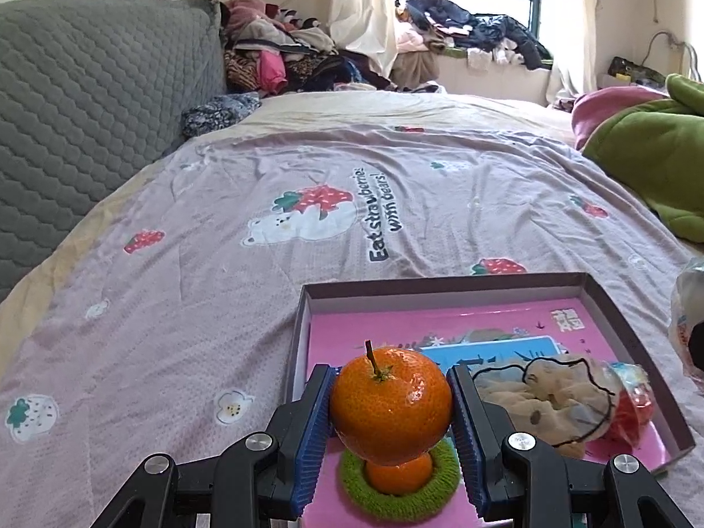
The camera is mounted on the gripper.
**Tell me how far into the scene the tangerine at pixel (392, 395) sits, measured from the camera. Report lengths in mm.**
Relative to the camera, the tangerine at pixel (392, 395) sits at a depth of 96 millimetres.

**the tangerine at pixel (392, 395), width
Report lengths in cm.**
The breadth of the tangerine at pixel (392, 395) is about 3.6 centimetres.

